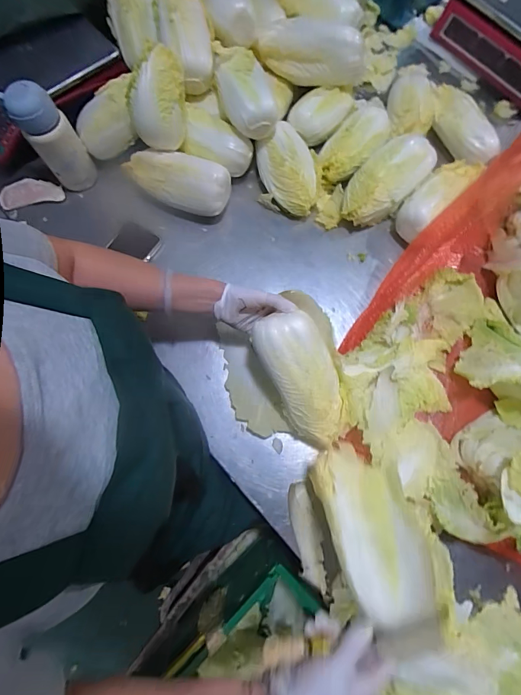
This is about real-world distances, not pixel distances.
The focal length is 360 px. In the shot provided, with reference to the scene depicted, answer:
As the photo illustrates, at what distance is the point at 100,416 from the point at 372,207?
568 millimetres

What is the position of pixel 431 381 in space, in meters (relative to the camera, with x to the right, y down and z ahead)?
(0.290, 0.055, 0.608)

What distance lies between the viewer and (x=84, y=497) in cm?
25.9

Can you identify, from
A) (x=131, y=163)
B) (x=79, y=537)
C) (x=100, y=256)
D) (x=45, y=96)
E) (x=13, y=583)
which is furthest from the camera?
(x=131, y=163)

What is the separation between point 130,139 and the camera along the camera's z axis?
672 millimetres

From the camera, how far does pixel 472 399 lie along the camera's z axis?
60.8cm

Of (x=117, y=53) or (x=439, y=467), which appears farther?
(x=117, y=53)

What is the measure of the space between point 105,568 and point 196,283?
0.355 meters

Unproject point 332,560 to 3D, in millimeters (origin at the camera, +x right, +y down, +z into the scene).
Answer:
(107, 314, 551)

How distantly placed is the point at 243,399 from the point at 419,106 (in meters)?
0.634

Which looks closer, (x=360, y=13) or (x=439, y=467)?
(x=439, y=467)

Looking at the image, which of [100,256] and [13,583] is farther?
[100,256]

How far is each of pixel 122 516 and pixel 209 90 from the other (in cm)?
72.1

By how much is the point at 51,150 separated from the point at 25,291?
0.478 meters

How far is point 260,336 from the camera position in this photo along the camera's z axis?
1.636 feet

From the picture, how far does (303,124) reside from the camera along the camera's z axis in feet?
2.278

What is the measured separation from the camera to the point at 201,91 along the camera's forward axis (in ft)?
2.134

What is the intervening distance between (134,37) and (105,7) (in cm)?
7.7

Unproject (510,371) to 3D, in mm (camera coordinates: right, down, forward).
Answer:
(370, 34, 528)

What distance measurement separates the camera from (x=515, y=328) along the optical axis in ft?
1.959

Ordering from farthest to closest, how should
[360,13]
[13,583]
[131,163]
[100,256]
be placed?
1. [360,13]
2. [131,163]
3. [100,256]
4. [13,583]

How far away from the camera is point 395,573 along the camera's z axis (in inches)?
17.06

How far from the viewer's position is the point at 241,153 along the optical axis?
648 mm
